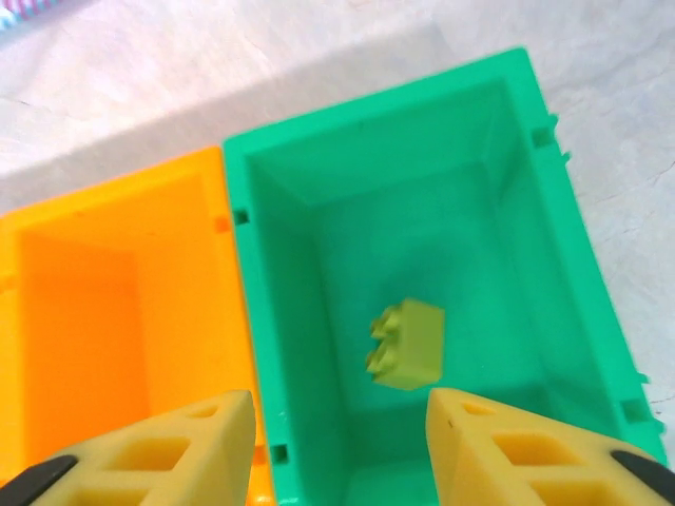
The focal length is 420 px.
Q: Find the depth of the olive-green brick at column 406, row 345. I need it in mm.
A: Approximately 172 millimeters.
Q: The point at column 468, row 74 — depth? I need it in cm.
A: That's 14.7 centimeters.
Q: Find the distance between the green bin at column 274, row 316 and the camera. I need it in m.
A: 0.155 meters or so.
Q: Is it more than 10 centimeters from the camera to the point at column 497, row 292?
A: Yep.
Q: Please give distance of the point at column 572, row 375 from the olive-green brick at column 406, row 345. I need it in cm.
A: It comes to 6.2 centimeters.
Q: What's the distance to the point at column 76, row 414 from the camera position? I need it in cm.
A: About 20.1 centimeters.
